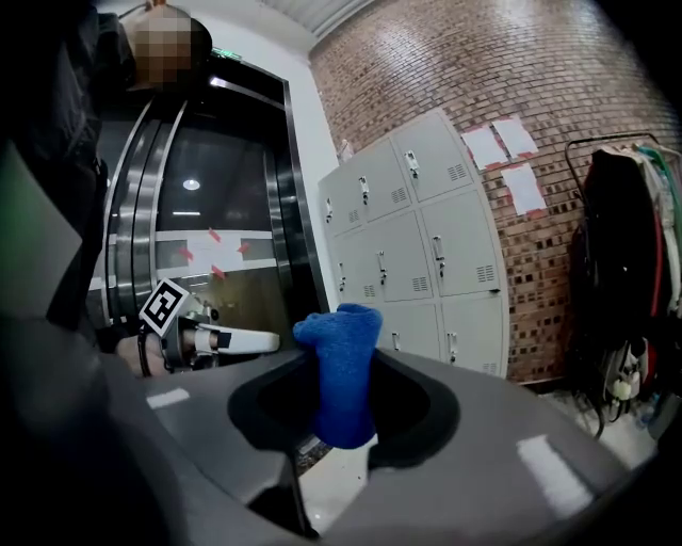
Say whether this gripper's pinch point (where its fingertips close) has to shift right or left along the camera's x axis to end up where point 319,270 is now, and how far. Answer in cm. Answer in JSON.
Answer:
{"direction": "left", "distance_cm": 13.2}

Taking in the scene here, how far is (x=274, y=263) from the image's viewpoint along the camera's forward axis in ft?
3.156

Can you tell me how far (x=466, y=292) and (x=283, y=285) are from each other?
3.191 ft

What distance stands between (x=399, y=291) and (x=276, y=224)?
2.849 ft

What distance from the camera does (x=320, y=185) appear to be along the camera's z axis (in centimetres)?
106.8

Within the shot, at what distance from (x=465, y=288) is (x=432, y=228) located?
0.957 ft

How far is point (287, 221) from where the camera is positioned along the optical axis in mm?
1021

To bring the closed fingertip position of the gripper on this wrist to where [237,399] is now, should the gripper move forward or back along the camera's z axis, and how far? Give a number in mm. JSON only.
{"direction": "back", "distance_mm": 62}

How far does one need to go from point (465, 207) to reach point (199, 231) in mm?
1281

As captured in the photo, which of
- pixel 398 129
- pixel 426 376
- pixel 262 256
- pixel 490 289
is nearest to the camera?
pixel 426 376

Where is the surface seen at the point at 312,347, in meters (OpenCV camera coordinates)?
(-0.019, 0.051, 0.098)

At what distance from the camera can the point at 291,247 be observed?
100.6cm

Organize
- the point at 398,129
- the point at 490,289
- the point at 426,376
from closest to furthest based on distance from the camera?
the point at 426,376 → the point at 490,289 → the point at 398,129

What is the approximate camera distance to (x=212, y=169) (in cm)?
77.7

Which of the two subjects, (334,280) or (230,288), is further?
(334,280)

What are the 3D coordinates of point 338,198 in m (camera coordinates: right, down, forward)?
(-0.026, -0.448, 0.975)

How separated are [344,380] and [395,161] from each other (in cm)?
91.1

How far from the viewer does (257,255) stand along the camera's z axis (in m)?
0.898

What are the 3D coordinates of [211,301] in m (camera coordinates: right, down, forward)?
(-0.670, 0.164, 0.682)

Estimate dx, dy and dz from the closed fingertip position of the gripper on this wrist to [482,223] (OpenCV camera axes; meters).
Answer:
(0.558, -0.234, 0.398)

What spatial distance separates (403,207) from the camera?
2.354 ft

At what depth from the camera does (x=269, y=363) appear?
7.5cm

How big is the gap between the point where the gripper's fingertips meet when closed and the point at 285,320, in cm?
94.1

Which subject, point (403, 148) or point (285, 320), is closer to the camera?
point (403, 148)

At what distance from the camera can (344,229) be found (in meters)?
0.962

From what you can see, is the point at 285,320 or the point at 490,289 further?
the point at 285,320

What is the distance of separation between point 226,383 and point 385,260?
2.665 feet
